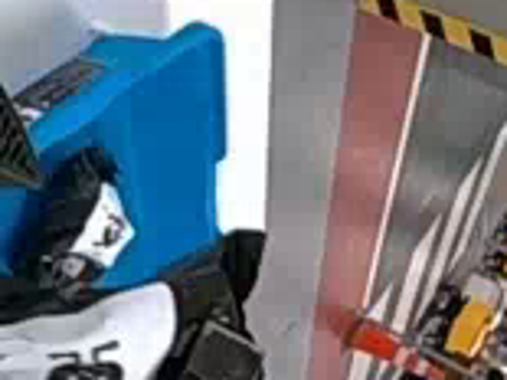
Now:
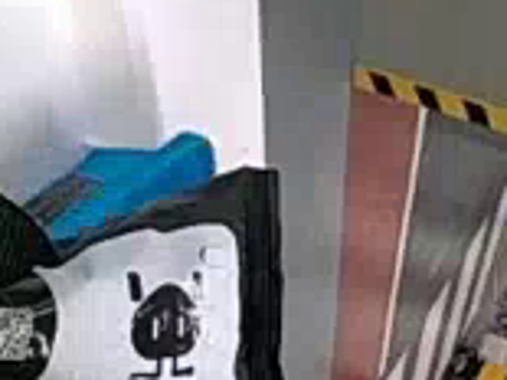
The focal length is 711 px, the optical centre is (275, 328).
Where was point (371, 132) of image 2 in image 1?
[372, 57]
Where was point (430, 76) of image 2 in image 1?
[437, 3]
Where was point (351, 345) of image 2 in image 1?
[338, 274]
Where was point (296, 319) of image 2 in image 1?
[283, 245]
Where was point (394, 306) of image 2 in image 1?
[382, 238]
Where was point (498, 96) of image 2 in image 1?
out of view
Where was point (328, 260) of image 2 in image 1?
[320, 187]
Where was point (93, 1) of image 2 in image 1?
out of view
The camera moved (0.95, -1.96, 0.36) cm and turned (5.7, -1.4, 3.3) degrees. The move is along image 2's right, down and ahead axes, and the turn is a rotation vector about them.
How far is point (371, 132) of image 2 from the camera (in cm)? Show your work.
Match in image 1: (372, 57)
Lens distortion: small
With the camera's turn undone = (372, 57) rotated by (-5.7, 1.4, -3.3) degrees = (373, 129)
Disparity in y = 129 - 132 = -3 px, too small to triangulate
Depth by eye ≈ 312.9 cm
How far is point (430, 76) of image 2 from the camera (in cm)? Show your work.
Match in image 1: (437, 3)
Lens distortion: small
With the camera's turn undone = (437, 3) rotated by (-5.7, 1.4, -3.3) degrees = (432, 75)
Disparity in x = 432 - 430 = 2 px, too small to triangulate
Depth by eye ≈ 250.6 cm
